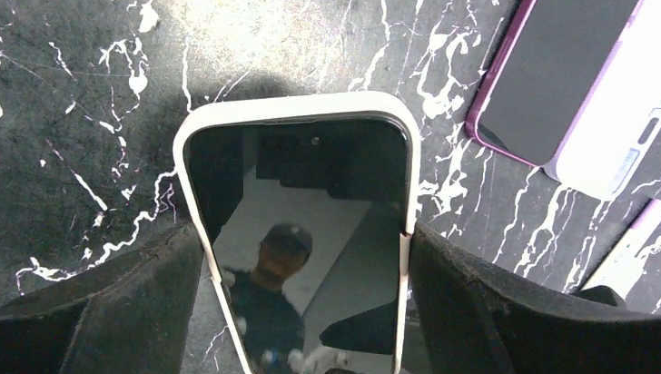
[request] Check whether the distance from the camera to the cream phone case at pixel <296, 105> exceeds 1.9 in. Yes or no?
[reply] yes
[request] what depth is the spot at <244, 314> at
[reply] Around 6.2 in.
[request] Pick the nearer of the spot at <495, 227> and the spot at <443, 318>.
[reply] The nearer one is the spot at <443, 318>.
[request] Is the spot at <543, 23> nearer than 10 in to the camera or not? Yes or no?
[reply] yes
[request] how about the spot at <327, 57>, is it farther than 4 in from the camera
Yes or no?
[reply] yes
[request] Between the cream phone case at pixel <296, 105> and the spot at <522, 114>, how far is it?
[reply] Estimated: 6.1 in.
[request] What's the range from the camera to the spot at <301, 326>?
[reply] It's about 6.3 in away.
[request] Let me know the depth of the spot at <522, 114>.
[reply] 8.7 in from the camera.
